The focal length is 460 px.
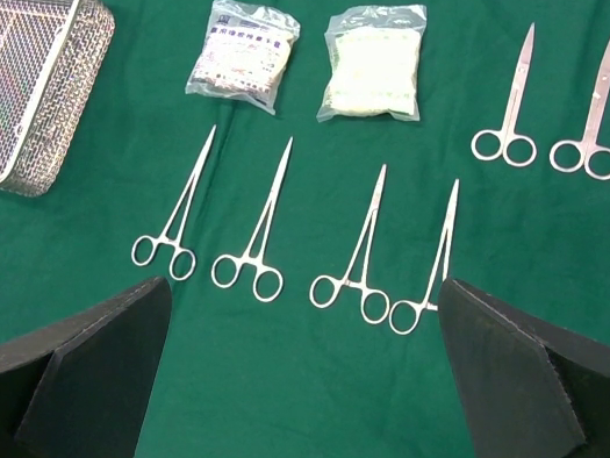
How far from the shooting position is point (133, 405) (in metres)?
0.119

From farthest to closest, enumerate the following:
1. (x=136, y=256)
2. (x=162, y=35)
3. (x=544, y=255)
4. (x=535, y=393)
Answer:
(x=162, y=35) → (x=136, y=256) → (x=544, y=255) → (x=535, y=393)

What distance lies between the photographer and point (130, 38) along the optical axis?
52.1cm

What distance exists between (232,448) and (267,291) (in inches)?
5.43

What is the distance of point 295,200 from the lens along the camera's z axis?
42.9cm

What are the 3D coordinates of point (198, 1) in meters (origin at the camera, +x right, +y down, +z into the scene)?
(-0.120, -0.255, 0.507)

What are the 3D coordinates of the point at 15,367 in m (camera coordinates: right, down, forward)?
(-0.047, 0.023, 0.074)

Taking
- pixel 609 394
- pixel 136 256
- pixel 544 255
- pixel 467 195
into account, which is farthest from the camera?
pixel 136 256

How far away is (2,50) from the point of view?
0.569 meters

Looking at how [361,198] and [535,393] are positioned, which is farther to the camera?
[361,198]

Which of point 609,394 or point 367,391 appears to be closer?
point 609,394

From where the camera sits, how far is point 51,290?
47.8 centimetres

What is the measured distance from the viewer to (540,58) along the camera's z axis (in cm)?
39.7

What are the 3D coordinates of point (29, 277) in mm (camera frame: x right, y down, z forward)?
(-296, 52, 489)

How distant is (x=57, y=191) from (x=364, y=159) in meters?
0.339

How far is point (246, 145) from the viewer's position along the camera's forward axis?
453mm

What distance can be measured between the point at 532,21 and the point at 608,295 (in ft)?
0.810

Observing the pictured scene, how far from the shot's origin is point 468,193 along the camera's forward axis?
0.390 meters

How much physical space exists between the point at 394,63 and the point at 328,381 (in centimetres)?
28.8

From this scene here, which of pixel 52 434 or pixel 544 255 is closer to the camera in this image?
pixel 52 434

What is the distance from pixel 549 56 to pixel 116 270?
45.4 cm

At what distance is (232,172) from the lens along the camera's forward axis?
451mm

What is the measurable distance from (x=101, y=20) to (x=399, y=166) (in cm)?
36.9
